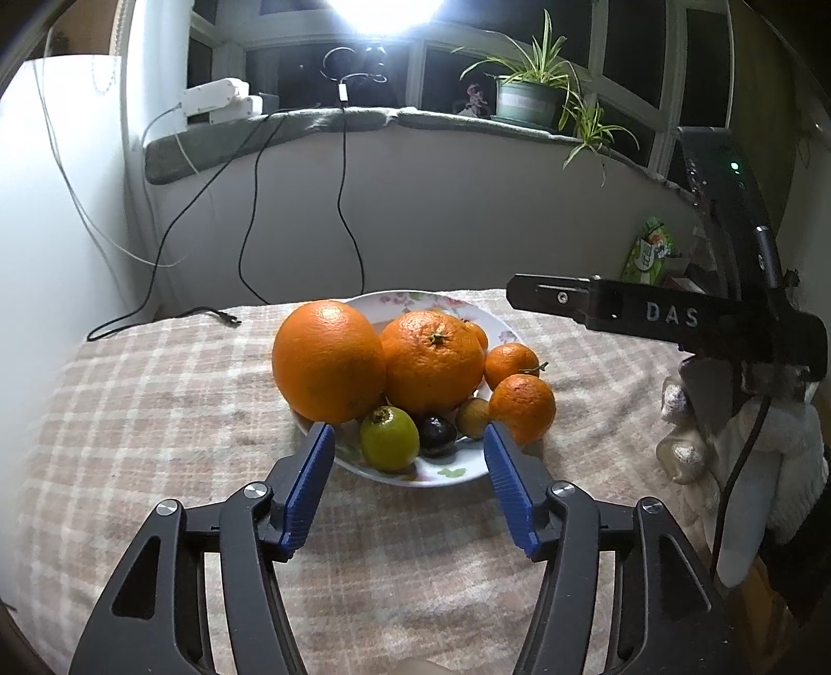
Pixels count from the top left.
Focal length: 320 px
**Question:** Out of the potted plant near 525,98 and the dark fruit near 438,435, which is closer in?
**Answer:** Depth-wise, of the potted plant near 525,98 and the dark fruit near 438,435, the nearer is the dark fruit.

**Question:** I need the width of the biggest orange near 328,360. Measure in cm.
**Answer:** To grasp the biggest orange near 328,360, the gripper must open about 6 centimetres.

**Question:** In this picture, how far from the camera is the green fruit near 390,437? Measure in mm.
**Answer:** Along the camera's viewing axis, the green fruit near 390,437 is 157 millimetres out.

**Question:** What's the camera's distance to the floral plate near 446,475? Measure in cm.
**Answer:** The camera is separated from the floral plate near 446,475 by 16 centimetres.

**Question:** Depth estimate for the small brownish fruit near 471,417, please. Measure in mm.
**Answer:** In camera coordinates, the small brownish fruit near 471,417 has a depth of 187 millimetres.

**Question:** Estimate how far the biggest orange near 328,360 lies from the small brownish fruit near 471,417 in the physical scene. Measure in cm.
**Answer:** The distance of the small brownish fruit near 471,417 from the biggest orange near 328,360 is about 9 centimetres.

